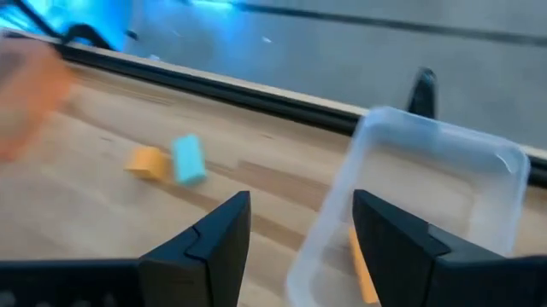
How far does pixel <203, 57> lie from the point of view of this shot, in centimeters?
Roughly 182.1 cm from the viewpoint.
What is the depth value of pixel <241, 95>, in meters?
That's 0.370 m.
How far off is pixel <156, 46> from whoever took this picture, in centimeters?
197.8 cm, roughly.
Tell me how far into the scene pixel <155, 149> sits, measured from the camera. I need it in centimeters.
33.3 cm, roughly.
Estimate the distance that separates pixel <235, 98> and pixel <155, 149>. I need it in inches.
The distance is about 4.8 in.
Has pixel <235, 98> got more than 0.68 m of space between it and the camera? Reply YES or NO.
NO.
